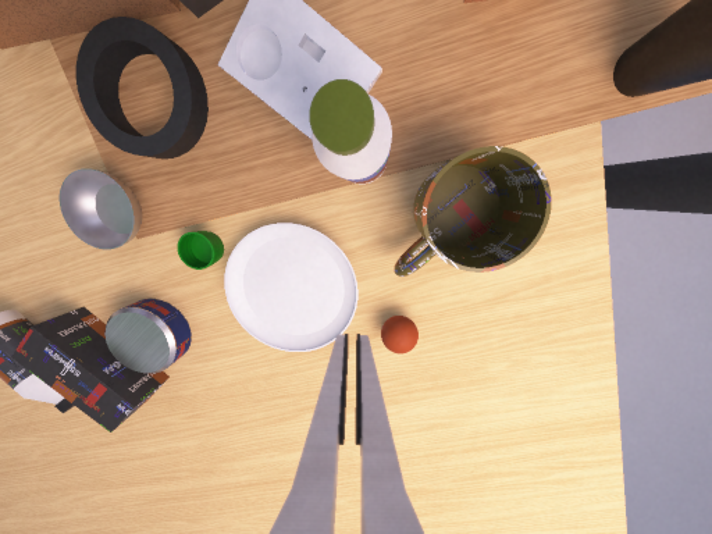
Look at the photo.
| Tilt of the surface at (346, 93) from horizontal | 0° |
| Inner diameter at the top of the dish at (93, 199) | 7.8 cm |
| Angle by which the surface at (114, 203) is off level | 0° |
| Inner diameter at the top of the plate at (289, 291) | 14.5 cm |
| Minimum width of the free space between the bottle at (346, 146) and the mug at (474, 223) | 3.6 cm |
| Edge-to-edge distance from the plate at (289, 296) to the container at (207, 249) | 1.1 cm |
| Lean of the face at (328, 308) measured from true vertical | 90° |
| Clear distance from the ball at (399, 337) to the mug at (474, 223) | 5.6 cm |
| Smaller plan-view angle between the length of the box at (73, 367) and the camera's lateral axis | 45° |
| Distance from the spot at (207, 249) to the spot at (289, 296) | 10.4 cm |
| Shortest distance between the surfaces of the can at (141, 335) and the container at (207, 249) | 6.9 cm |
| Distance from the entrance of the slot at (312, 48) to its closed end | 0.8 cm |
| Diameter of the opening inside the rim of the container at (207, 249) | 3.7 cm |
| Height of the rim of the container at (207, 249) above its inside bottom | 1.7 cm |
